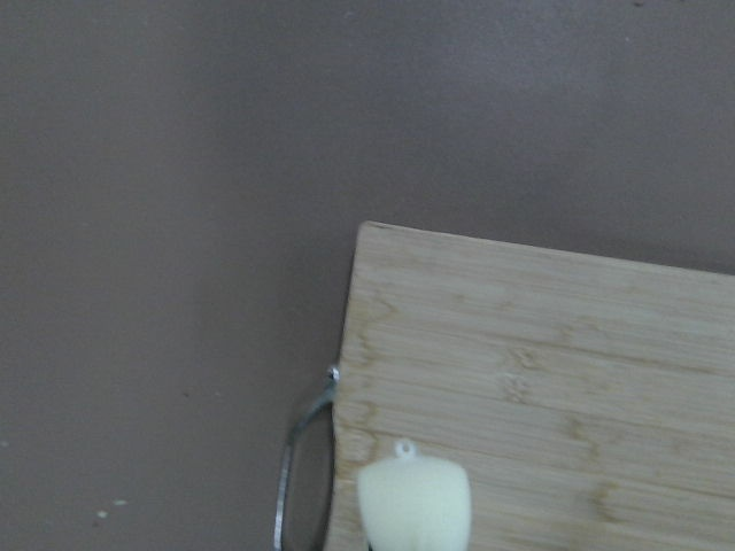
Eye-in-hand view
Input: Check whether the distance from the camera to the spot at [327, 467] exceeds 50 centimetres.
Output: Nope
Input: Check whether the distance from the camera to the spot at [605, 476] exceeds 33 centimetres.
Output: Nope
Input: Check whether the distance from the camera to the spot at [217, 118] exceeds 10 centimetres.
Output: Yep
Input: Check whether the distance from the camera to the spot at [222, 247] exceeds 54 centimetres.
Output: Nope
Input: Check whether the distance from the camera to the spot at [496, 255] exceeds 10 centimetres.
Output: Yep
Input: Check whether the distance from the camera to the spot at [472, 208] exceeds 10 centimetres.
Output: Yep
